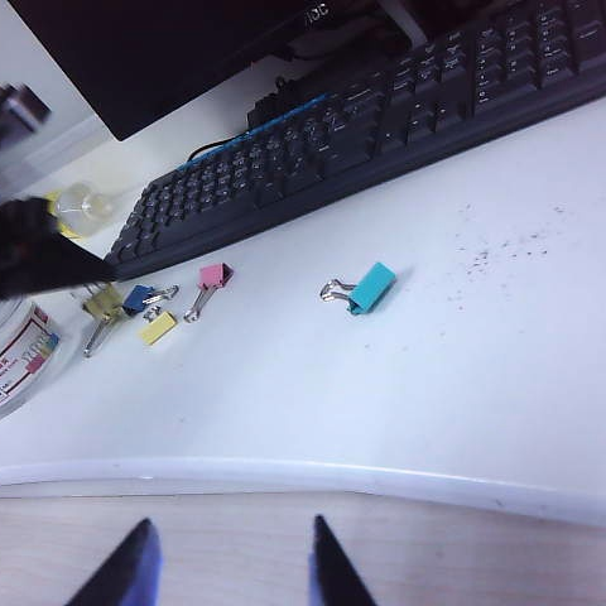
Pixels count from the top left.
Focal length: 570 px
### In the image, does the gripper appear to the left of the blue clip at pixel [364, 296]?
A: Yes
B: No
A

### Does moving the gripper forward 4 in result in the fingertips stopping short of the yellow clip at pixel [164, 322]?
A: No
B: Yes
B

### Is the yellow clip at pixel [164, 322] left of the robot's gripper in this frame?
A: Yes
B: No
A

